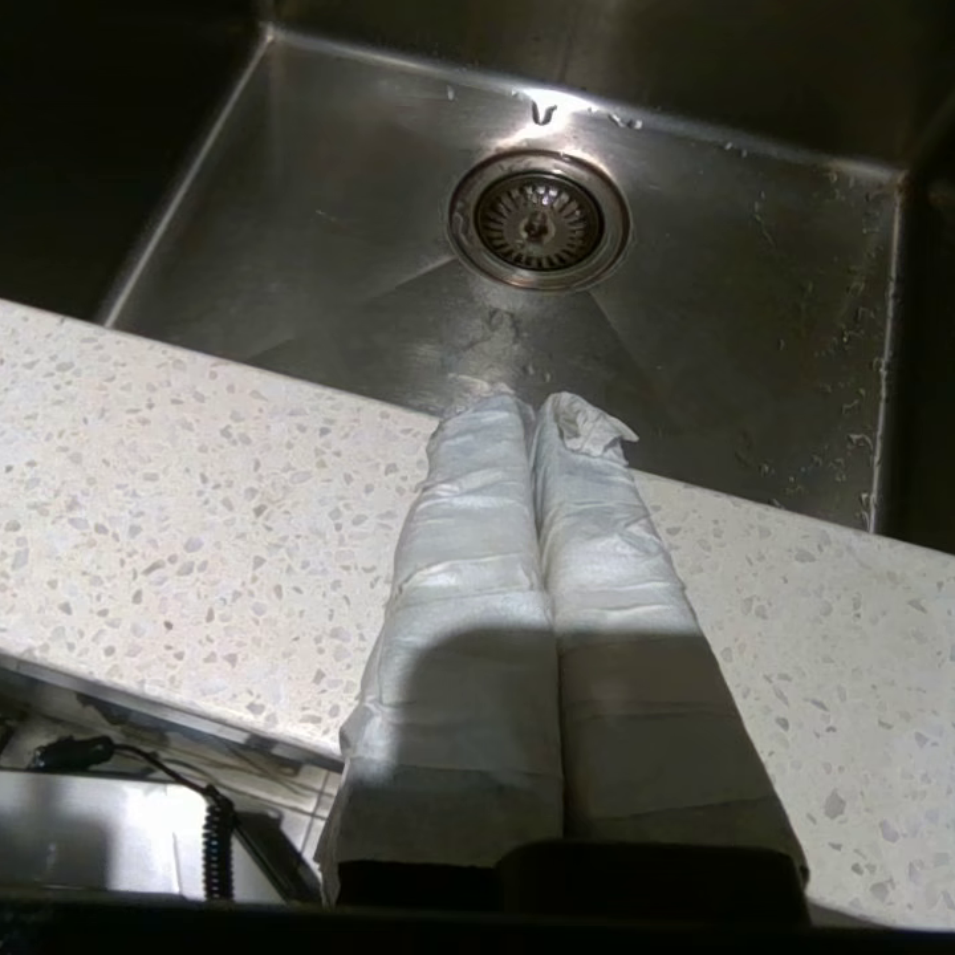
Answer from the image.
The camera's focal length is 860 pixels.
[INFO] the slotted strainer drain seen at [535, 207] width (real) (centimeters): 11.8
